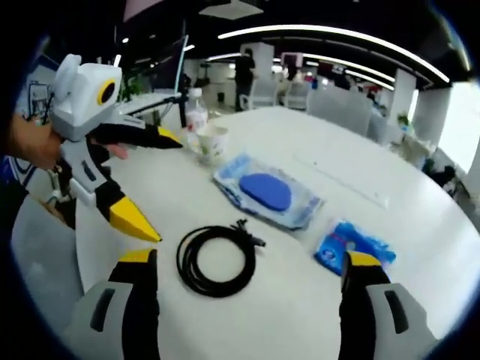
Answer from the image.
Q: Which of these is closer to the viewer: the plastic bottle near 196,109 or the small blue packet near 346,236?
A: small blue packet
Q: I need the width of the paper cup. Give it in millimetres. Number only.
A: 61
